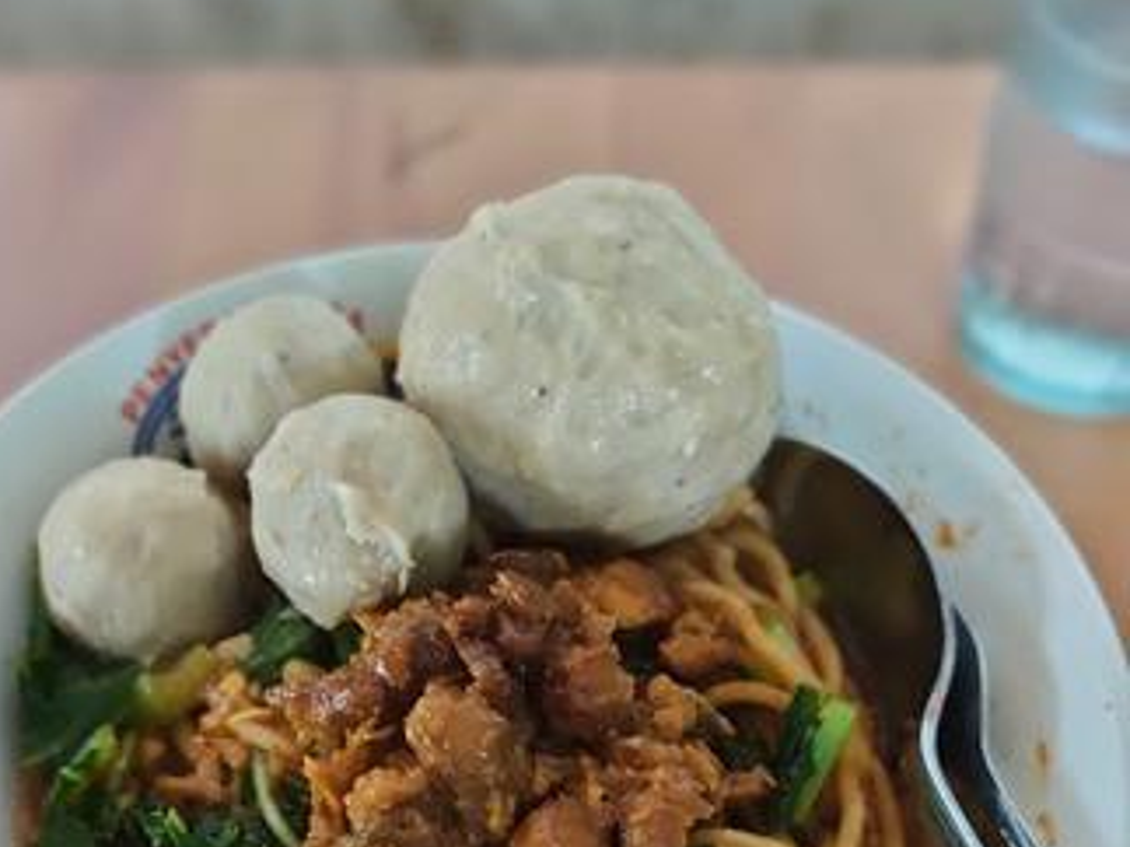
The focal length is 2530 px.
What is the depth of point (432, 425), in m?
0.416
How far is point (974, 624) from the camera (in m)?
0.428
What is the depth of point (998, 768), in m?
0.413
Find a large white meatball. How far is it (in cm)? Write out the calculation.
Pixel: (592, 358)
Edges: (442, 246), (746, 474)
Size in pixels = √((746 - 442)² + (474 - 246)²) = 380 px
Physical size ≈ 6.2 cm
Distance = focal length × physical size / size in pixels = 2530 × 6.2 / 380 = 41.3 cm
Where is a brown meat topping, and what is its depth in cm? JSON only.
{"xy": [495, 785], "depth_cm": 39.3}
